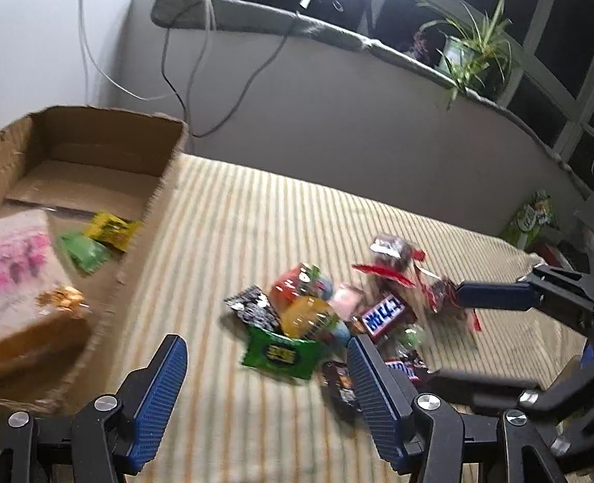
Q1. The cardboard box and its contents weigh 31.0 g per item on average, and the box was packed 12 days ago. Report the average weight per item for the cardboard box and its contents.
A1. 31.0 g per item

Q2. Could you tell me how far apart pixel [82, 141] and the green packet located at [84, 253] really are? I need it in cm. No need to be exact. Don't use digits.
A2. fourteen centimetres

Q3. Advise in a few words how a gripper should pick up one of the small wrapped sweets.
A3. Pinch it gently around the middle.

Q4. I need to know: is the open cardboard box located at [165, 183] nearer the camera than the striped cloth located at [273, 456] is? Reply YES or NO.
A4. NO

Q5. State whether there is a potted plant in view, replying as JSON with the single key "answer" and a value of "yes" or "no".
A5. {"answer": "yes"}

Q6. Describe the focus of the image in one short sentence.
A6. The image is slightly soft and grainy.

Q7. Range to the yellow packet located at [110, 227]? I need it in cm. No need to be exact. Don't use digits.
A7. twenty-one centimetres

